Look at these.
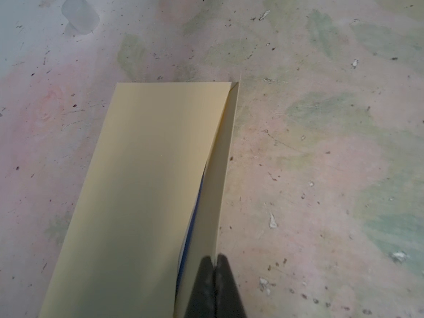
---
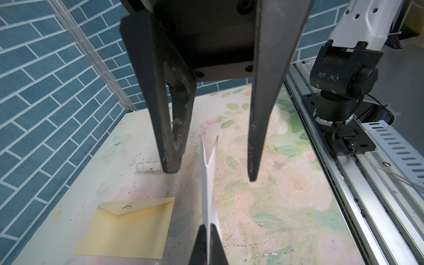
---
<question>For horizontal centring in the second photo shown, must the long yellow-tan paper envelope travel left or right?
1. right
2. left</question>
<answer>1.</answer>
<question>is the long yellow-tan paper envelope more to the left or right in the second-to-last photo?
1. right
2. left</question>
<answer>2.</answer>
